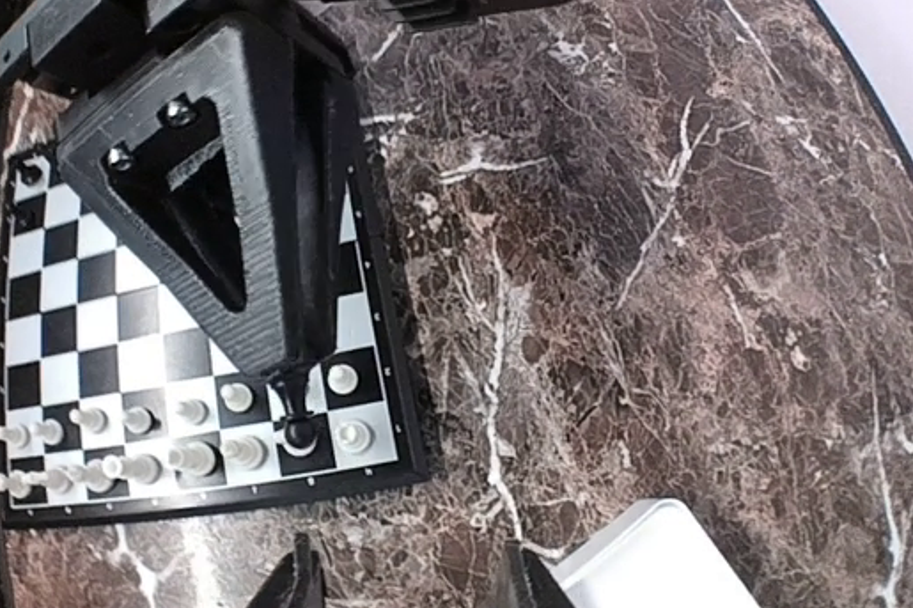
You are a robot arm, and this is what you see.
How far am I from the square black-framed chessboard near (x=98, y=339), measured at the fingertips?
~0.319 meters.
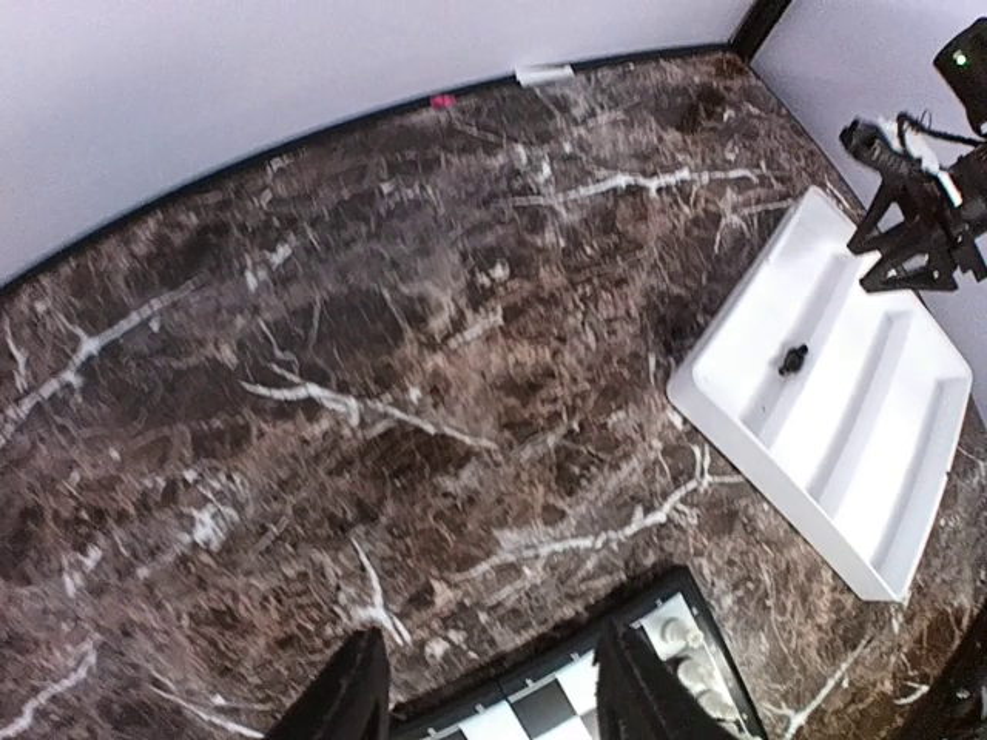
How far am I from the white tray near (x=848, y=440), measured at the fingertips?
~0.420 meters.
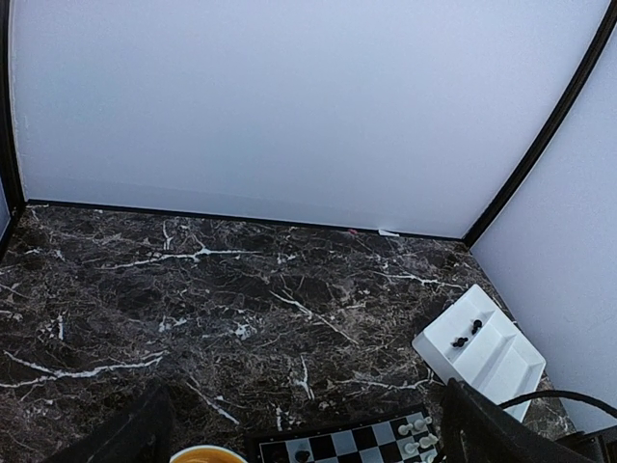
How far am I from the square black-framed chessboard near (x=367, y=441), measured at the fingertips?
~0.376 meters.
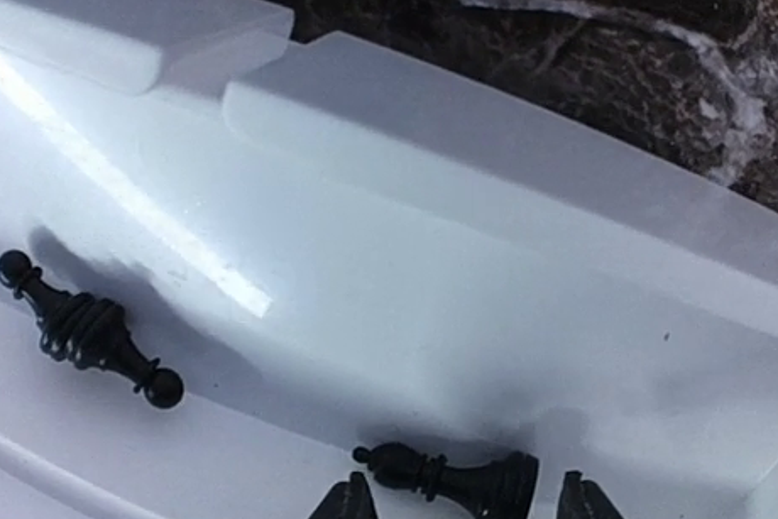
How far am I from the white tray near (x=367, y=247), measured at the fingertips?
~0.049 meters.
